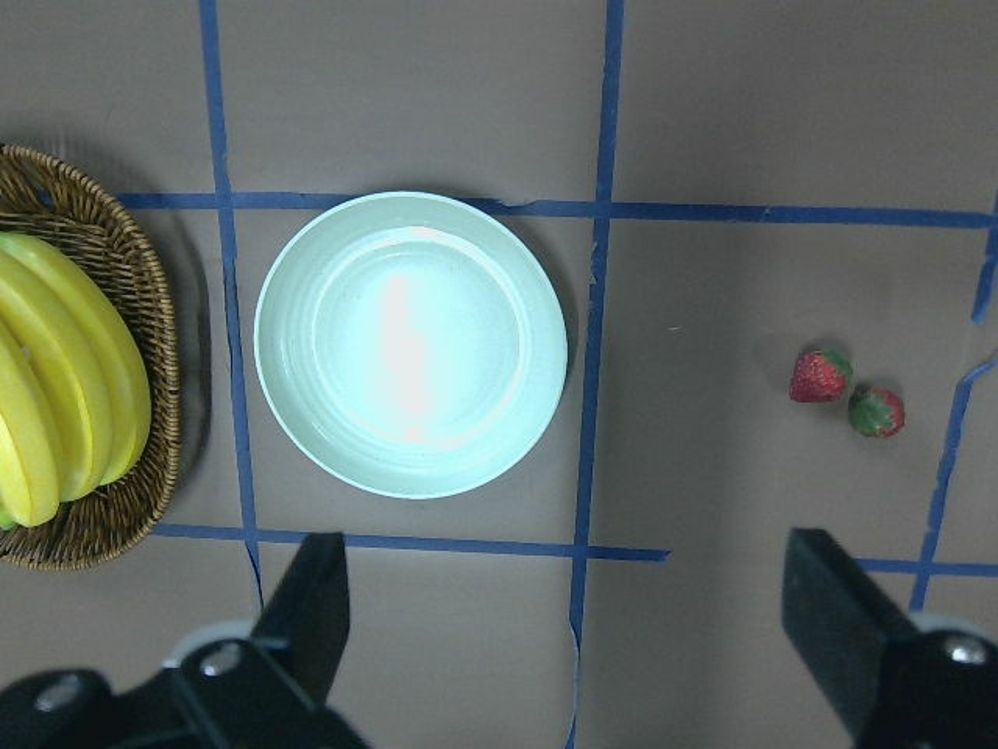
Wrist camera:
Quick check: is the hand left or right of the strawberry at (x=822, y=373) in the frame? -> Left.
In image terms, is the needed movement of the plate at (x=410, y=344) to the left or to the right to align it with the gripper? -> Right.
